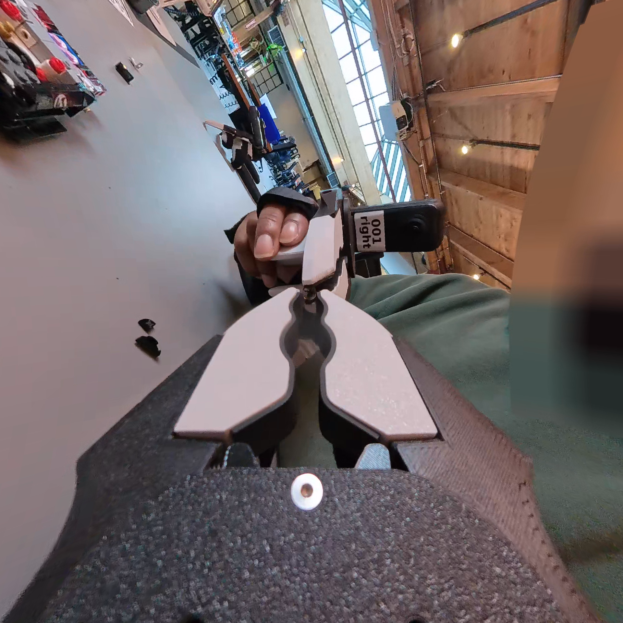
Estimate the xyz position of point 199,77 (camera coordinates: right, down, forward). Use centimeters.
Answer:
(-47.1, -97.9, 109.4)

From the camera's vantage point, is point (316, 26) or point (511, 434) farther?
point (316, 26)

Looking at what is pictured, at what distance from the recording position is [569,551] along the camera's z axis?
15.0 centimetres

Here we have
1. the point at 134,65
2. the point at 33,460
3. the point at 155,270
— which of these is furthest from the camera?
the point at 134,65

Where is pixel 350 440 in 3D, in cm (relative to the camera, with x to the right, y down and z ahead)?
(1.0, 3.4, 6.9)

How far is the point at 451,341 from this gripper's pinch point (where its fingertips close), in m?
0.204

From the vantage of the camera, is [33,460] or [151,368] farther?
[151,368]

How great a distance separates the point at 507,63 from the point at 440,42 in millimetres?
1261

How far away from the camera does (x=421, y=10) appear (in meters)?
3.615

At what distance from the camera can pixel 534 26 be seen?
96.58 inches

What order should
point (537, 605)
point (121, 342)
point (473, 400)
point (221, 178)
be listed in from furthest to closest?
1. point (221, 178)
2. point (473, 400)
3. point (121, 342)
4. point (537, 605)

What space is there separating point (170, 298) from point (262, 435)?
0.165 meters

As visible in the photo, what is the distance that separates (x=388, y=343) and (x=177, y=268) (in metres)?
0.199

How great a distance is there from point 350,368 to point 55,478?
0.370 feet

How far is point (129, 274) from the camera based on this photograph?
0.170 meters

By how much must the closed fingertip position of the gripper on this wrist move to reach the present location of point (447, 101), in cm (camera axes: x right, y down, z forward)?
(188.8, -291.0, 348.9)

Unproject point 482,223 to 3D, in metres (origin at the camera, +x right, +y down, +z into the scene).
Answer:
(2.856, -1.475, 4.378)

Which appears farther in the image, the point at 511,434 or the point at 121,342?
the point at 511,434

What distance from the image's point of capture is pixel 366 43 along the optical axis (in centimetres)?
480.9

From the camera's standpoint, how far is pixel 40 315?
112mm

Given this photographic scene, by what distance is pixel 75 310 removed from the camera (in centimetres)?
12.7

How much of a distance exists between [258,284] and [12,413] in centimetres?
26.7

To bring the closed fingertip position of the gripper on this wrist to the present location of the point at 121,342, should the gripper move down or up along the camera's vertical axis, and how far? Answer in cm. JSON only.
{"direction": "down", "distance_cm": 2.6}

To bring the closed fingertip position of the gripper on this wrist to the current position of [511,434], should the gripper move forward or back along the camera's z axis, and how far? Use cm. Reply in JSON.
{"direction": "forward", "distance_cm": 5.5}

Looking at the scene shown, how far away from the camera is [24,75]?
12.8 centimetres

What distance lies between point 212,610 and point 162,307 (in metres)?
0.180

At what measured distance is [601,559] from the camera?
0.145 metres
